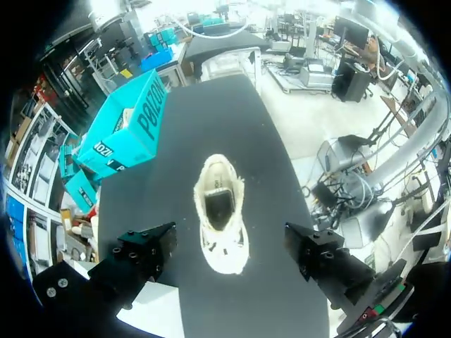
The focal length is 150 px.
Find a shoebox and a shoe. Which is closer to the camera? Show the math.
Shoebox: pixel (118, 144), depth ≈ 33.1 cm
Shoe: pixel (226, 253), depth ≈ 24.1 cm
Depths: 24.1 < 33.1
Closer: shoe
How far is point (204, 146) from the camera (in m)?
0.428
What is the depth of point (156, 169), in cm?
42.1
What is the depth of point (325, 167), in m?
0.943
